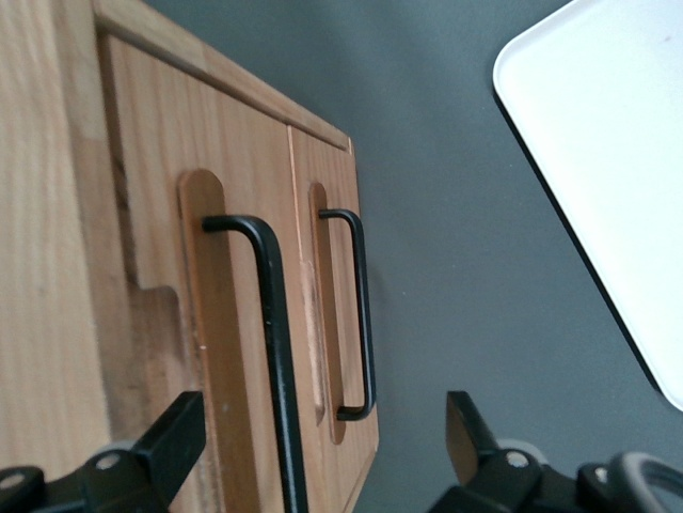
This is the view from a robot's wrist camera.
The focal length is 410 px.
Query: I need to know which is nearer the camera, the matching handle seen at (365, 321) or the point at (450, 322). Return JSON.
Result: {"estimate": "matching handle seen at (365, 321)"}
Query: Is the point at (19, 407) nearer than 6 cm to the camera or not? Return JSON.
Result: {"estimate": false}
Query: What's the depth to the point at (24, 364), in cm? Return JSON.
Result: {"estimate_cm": 14}
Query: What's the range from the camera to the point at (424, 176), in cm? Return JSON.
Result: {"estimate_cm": 42}
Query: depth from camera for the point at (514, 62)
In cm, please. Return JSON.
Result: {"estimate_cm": 38}
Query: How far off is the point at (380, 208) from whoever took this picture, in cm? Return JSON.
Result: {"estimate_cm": 44}
